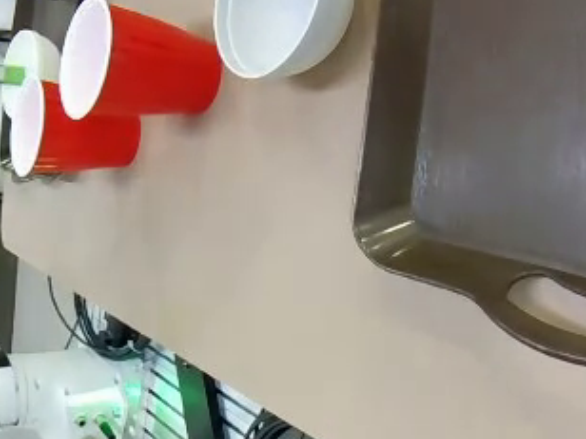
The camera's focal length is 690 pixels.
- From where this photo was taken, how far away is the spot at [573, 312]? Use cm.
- Around 29.8 cm.
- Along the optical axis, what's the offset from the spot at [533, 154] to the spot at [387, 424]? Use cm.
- The spot at [387, 424] sits 6.2 cm further back.
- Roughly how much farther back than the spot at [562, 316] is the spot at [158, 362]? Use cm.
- Close to 60.0 cm.
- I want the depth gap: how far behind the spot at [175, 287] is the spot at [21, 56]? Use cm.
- 21.8 cm farther.
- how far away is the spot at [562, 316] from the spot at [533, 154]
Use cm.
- Best guess: 7.8 cm.
